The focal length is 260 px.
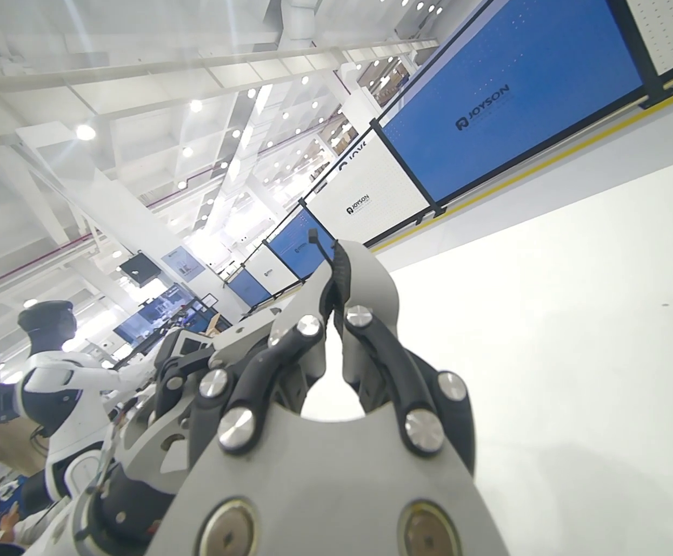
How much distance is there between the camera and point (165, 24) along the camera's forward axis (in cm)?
493.2

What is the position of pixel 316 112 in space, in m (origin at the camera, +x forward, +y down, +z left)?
(8.342, -5.942, 0.666)

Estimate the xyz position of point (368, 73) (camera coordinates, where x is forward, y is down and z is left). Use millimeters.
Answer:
(8628, -7682, -1236)

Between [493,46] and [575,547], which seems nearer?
[575,547]

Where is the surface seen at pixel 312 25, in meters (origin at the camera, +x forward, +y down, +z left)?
(7.090, -7.878, 0.720)

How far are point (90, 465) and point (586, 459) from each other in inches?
68.91

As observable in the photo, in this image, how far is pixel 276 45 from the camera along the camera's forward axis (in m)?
7.243

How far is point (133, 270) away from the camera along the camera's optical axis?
4.562m

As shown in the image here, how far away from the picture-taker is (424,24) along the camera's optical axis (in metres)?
7.900

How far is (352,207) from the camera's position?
2812 mm

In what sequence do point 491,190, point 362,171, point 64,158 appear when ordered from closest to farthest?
1. point 491,190
2. point 362,171
3. point 64,158

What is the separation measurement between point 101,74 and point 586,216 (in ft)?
25.669

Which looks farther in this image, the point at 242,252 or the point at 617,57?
the point at 242,252

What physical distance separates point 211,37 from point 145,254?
5780 millimetres

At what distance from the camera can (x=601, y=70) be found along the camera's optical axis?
132.6 centimetres

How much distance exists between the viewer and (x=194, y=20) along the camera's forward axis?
5245 mm

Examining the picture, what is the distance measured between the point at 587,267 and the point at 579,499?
0.222 m

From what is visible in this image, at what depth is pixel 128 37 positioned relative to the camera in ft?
15.293

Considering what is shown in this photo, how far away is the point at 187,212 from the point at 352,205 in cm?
691.3

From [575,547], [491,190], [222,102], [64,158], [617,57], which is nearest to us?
[575,547]

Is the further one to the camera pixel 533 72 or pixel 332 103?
pixel 332 103

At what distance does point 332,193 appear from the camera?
2.803 meters

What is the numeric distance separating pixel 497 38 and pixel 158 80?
7065mm
